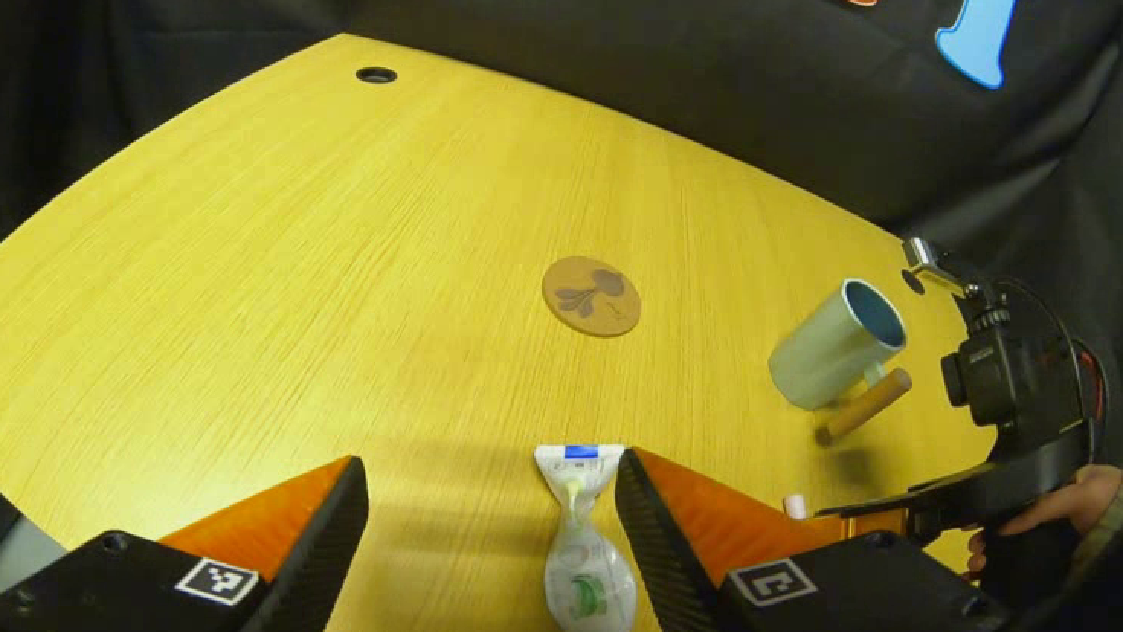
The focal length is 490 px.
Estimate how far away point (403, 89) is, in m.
0.589
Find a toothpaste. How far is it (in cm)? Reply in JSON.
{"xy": [586, 573], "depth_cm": 20.3}
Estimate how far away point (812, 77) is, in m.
0.538
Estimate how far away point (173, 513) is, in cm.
18.9
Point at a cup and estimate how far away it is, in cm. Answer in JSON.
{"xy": [836, 344], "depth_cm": 30.3}
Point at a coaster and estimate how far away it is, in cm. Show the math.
Location: (591, 295)
Edge pixels: (544, 274), (638, 321)
Size in the image = sqrt((638 - 544)**2 + (321 - 274)**2) = 105 px
True size ~ 9.1 cm
Depth = focal length * true size / size in the image = 490 * 9.1 / 105 = 42.5 cm
